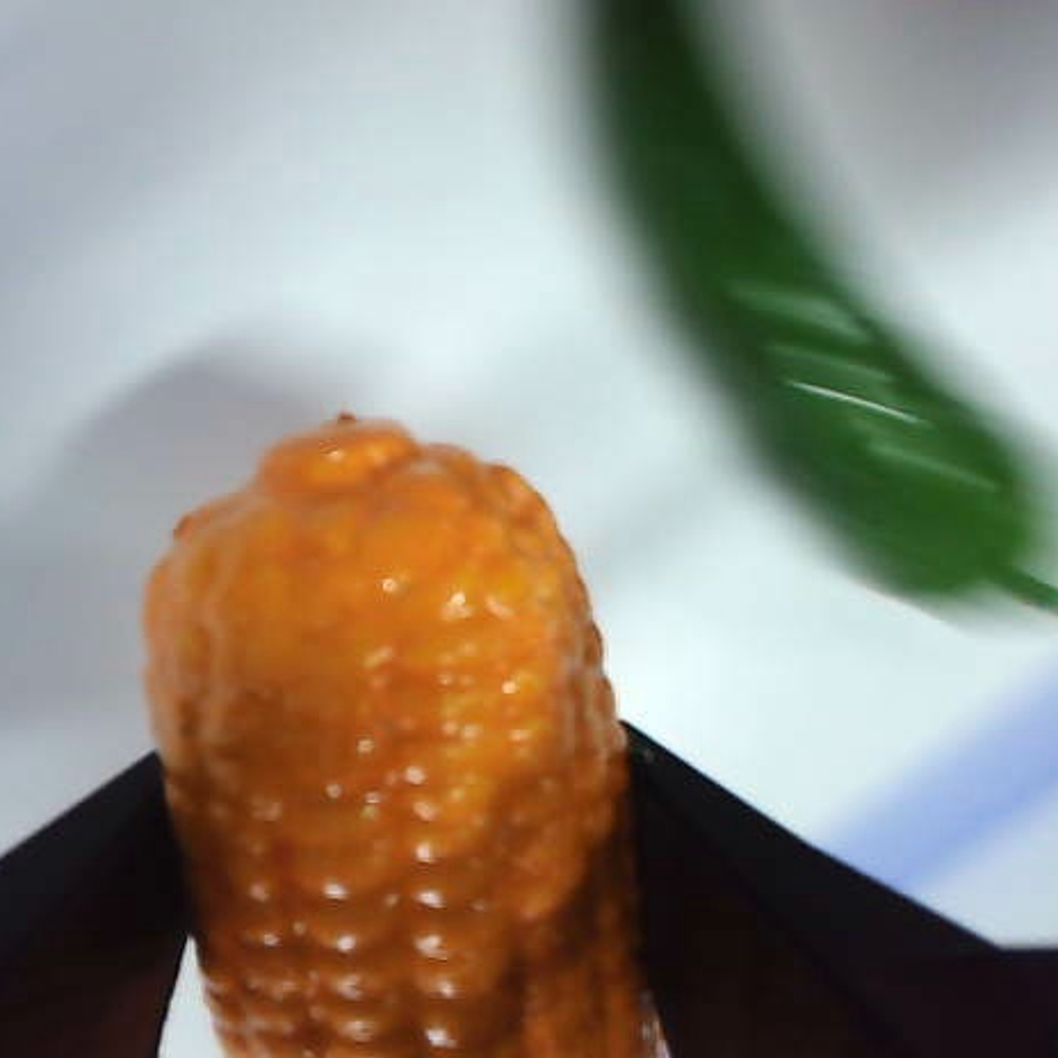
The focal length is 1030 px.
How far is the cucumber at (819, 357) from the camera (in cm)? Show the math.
True size ~ 12.1 cm
Opposite edges: (590, 44), (992, 594)
Size in pixels = sqrt((992 - 590)**2 + (594 - 44)**2) = 681 px
Distance = focal length * true size / size in pixels = 1030 * 12.1 / 681 = 18.3 cm
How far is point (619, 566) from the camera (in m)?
0.185
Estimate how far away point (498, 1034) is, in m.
0.096
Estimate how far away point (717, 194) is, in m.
0.166
